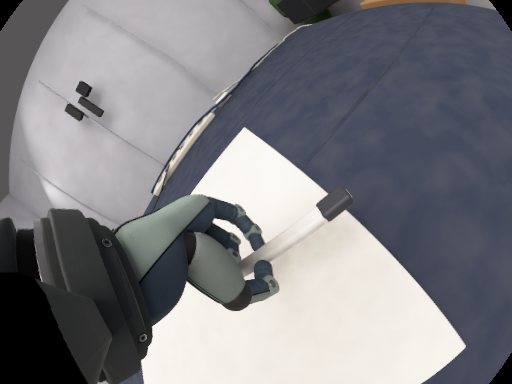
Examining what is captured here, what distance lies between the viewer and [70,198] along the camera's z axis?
3.760 feet

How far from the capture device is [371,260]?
0.117 meters

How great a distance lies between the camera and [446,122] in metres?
0.101

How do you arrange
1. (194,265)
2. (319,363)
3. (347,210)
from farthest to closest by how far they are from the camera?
1. (347,210)
2. (319,363)
3. (194,265)

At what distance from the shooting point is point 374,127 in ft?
0.563

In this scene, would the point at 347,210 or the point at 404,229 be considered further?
the point at 347,210

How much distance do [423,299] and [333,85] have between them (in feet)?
1.072

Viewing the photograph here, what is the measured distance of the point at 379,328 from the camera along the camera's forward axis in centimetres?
8.4

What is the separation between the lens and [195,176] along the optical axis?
53.6 cm

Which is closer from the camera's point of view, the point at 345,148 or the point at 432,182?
the point at 432,182

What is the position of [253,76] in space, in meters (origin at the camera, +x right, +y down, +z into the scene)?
(-0.011, -0.524, 0.712)

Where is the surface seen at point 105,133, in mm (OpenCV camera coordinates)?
(-1216, -473, 1064)

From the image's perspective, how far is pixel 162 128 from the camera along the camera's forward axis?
4.074ft

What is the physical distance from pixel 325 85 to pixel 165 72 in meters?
1.286

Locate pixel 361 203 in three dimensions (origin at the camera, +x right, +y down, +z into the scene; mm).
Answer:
(98, 11, 150)

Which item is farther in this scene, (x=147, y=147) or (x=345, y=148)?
(x=147, y=147)

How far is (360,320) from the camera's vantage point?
9.8 centimetres

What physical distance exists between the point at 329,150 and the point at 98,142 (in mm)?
1677

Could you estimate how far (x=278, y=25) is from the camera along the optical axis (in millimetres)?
1053

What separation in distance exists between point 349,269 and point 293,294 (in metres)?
0.058

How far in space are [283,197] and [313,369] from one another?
0.192m

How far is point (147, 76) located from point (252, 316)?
59.59 inches

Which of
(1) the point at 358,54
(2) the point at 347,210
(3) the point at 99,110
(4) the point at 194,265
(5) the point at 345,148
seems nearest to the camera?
(4) the point at 194,265
